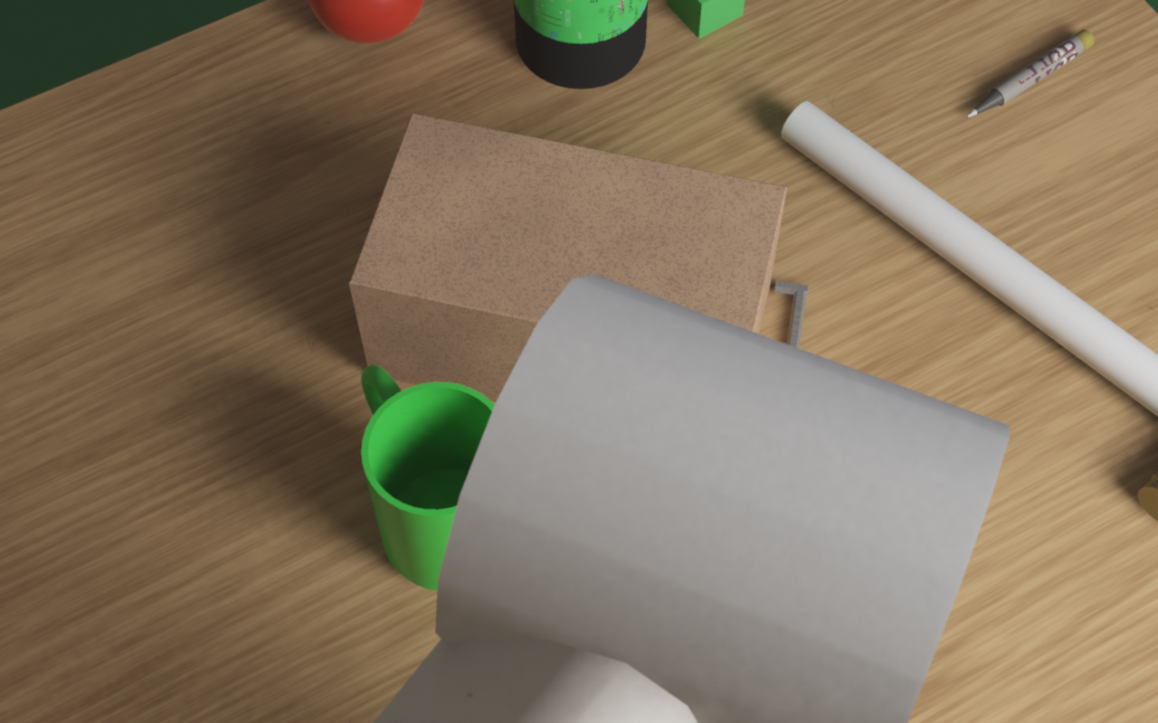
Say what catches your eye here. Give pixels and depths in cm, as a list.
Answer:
- mug (419, 465): 84.5 cm
- hex key (796, 309): 90.0 cm

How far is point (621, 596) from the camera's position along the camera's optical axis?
31.7 cm

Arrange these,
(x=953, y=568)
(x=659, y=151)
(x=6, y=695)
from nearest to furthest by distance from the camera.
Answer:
(x=953, y=568) → (x=6, y=695) → (x=659, y=151)

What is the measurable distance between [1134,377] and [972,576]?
0.13 meters

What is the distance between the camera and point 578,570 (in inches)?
12.54

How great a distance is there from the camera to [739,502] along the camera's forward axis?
31.2cm

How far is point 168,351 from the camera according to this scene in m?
0.90

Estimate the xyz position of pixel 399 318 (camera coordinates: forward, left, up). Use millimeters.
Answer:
(828, 87, 21)

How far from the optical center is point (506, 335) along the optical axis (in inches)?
32.14

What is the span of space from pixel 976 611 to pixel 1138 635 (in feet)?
0.25

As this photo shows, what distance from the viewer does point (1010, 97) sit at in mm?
967

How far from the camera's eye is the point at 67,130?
96.7 cm

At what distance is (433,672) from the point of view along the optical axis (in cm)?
34.5

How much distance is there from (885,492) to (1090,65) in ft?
2.43

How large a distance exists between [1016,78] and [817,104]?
4.43 inches

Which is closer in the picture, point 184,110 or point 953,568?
point 953,568

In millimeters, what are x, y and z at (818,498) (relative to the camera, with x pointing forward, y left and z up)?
(312, -44, -25)

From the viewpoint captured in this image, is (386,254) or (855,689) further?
(386,254)
